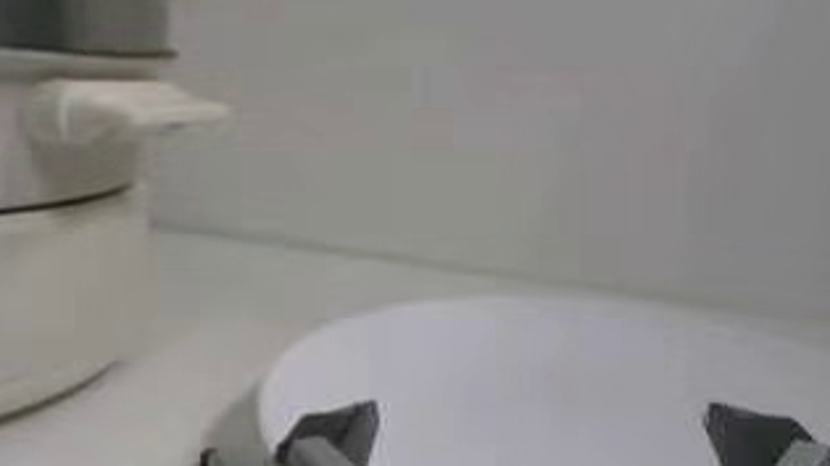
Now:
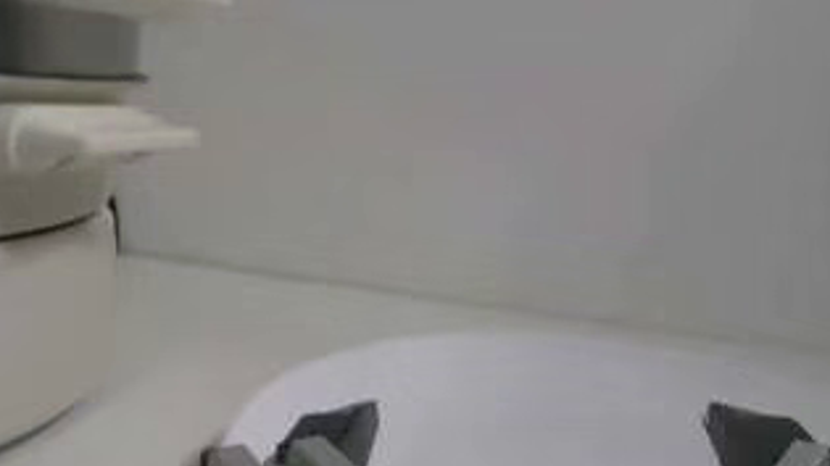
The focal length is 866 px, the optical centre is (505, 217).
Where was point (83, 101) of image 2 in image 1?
[120, 75]
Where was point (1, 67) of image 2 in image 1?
[49, 44]
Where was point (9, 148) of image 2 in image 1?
[60, 121]
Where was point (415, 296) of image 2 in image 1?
[428, 263]
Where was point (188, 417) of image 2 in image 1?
[219, 375]
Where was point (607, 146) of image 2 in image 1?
[614, 117]
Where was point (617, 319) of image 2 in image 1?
[625, 285]
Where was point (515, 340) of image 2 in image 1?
[527, 303]
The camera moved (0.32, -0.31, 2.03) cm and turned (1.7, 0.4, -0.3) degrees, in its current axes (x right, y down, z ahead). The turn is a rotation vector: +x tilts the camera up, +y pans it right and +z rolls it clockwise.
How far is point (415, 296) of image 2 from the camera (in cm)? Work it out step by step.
Same point in image 1: (428, 263)
Lens distortion: small
With the camera's turn undone = (428, 263) rotated by (-1.7, -0.4, 0.3) degrees = (421, 288)
Shift in y = 288 - 296 = -8 px, too small to triangulate
Depth by eye ≈ 66.0 cm
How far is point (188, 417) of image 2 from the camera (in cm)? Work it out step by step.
Same point in image 1: (219, 375)
Lens distortion: small
With the camera's turn undone = (219, 375) rotated by (-1.7, -0.4, 0.3) degrees = (210, 401)
Shift in x = 210 - 188 = 22 px
Pixels from centre = 210 - 505 = -295 px
Depth = (focal length · move right - pixels from centre · move ahead) / shift = (866 · 0.32 - (-295) · 2.03) / 22 = (277.12 - (-598.85)) / 22 = 875.97 / 22 = 39.8 cm
